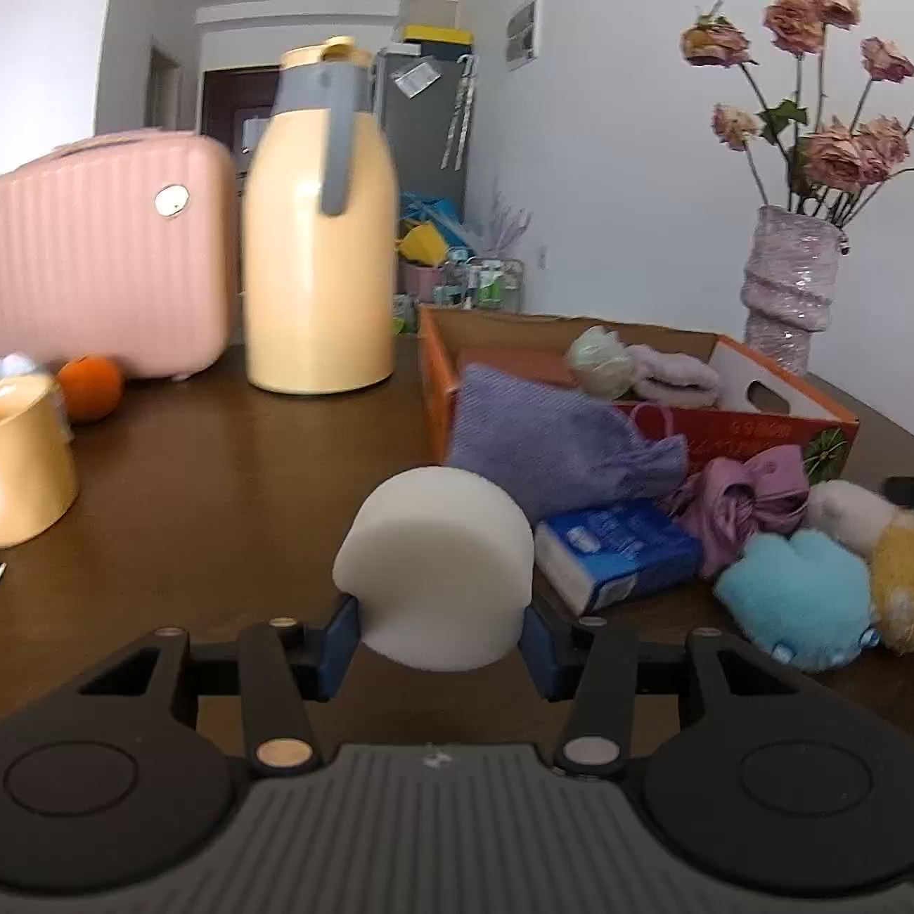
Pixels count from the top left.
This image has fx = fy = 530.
the depth move for the cardboard box at x=773, y=391 to reach the blue carton at x=602, y=557, relative to the camera, is closer
The blue carton at x=602, y=557, when compared with the yellow mug in the photo, sits on the right.
Measured along the camera's axes, the move that sends the yellow mug at x=0, y=455 to where the cardboard box at x=773, y=391 is comes to 55.6 cm to the right, 6.5 cm up and 20.6 cm forward.
Vertical direction of the cardboard box at x=773, y=391 from the blue carton at x=602, y=557 in the frame: up
Carrying the lilac fluffy cloth at x=558, y=448 to the cardboard box at x=773, y=391 means a horizontal move to the right in the frame.
versus the lilac fluffy cloth at x=558, y=448, the cardboard box at x=773, y=391 in camera depth: farther
